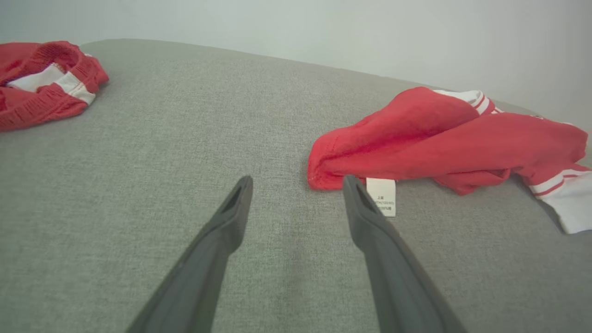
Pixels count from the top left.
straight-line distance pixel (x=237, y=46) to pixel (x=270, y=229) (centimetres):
56
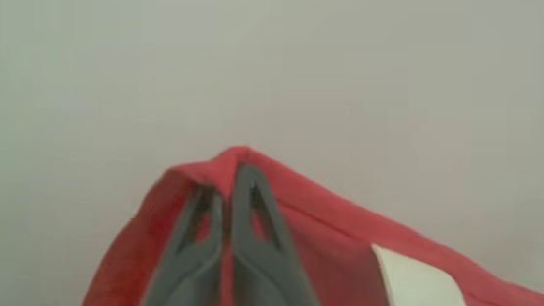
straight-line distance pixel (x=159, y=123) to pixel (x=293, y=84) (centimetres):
8
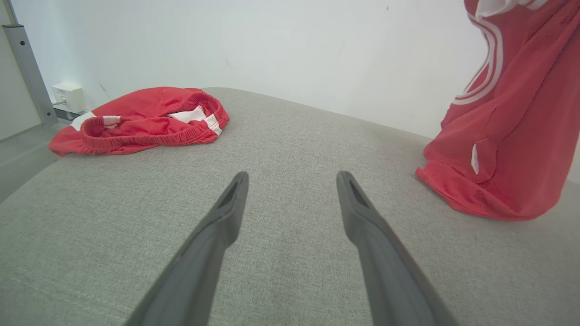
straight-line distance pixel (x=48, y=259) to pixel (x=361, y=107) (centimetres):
72
